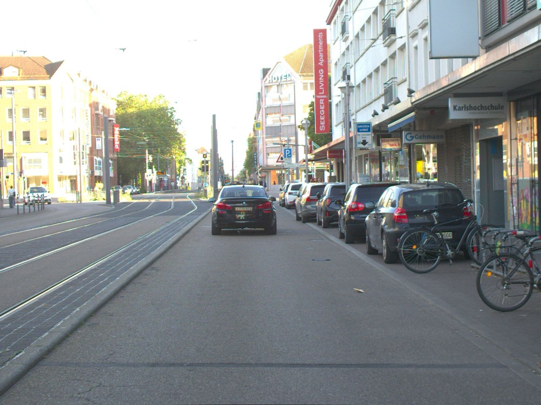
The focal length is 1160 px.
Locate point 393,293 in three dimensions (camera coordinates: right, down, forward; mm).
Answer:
(1712, 1262, 16109)

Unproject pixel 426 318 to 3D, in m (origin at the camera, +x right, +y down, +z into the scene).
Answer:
(1.79, 1.32, 13.32)

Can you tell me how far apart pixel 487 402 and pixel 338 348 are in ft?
9.20

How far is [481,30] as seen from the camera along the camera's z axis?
30.2 meters

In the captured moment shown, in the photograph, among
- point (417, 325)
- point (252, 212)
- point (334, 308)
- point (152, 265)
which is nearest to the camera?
point (417, 325)

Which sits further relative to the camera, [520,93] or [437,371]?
[520,93]

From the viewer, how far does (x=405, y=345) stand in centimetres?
1109

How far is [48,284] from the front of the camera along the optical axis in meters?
17.3

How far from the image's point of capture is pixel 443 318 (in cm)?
1326

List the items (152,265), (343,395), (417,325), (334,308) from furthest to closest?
(152,265) > (334,308) > (417,325) > (343,395)

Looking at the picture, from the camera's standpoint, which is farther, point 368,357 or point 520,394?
point 368,357

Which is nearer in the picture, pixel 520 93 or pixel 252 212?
pixel 520 93

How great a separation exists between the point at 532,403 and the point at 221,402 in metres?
2.21

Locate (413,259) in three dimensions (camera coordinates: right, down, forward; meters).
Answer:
(2.29, 0.91, 18.60)

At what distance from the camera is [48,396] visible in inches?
332

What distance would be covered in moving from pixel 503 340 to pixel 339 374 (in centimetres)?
238

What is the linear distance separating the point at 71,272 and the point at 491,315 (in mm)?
8679

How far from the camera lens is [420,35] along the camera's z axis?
44.8 m

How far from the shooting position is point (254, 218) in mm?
32345

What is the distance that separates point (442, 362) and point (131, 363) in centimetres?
269

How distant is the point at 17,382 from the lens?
28.0 ft

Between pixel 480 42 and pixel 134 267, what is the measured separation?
13861 millimetres

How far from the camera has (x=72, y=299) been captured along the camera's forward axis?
14.8 metres
